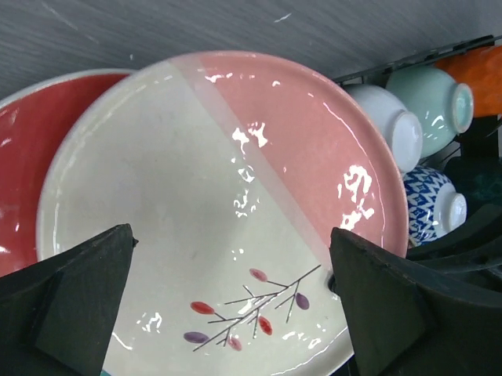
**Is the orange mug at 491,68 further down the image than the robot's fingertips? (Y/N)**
N.

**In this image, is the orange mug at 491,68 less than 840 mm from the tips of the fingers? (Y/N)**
Y.

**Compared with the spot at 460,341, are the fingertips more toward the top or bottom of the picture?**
Top.

